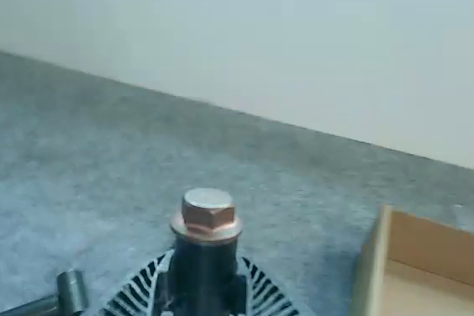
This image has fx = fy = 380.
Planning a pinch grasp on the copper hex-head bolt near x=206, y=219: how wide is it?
The copper hex-head bolt near x=206, y=219 is roughly 1.8 cm across.
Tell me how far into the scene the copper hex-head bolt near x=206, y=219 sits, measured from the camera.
From where the picture was taken, the copper hex-head bolt near x=206, y=219 is about 10.3 cm away.
